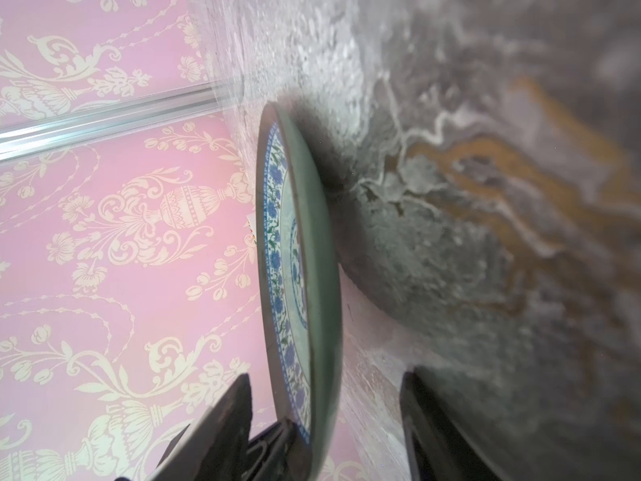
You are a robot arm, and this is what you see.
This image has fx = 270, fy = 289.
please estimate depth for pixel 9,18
357 millimetres.
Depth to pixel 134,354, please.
394 millimetres.
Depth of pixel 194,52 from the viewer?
485 millimetres.
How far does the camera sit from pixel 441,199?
51 millimetres.
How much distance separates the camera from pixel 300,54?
87 millimetres.
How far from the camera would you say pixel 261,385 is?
396 millimetres.
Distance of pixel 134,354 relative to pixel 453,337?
463 millimetres.
